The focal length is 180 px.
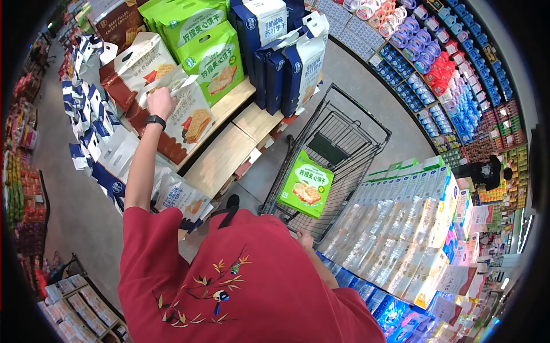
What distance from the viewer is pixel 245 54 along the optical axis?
68.6cm

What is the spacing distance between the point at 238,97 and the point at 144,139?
59.9 cm

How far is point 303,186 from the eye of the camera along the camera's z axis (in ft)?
3.457

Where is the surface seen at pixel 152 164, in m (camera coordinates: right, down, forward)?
(-0.300, -0.012, 0.368)

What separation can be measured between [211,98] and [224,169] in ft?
1.201

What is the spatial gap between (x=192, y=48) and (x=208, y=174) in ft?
2.022

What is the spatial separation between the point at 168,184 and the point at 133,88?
402 millimetres

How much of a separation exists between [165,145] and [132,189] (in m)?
0.346

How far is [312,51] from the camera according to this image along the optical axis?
26.96 inches

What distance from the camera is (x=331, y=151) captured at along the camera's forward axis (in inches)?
45.63

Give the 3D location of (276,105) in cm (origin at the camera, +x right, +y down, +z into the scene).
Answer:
(1.5, -34.8, 91.4)

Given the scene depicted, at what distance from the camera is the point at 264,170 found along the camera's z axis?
5.692 feet

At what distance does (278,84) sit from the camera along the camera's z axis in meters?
0.783

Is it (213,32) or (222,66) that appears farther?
(222,66)

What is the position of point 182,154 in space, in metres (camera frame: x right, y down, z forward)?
(-0.402, -0.066, 0.706)

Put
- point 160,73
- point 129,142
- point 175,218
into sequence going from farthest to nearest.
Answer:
point 160,73
point 129,142
point 175,218

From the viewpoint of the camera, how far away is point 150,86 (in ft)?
1.518

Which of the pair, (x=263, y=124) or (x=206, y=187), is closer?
(x=206, y=187)

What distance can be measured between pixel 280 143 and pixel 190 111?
48.02 inches

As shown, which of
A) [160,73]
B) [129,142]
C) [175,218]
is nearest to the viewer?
[175,218]

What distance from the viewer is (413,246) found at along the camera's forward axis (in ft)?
1.961

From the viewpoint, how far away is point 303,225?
3.901 feet

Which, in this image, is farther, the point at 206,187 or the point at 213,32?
the point at 206,187
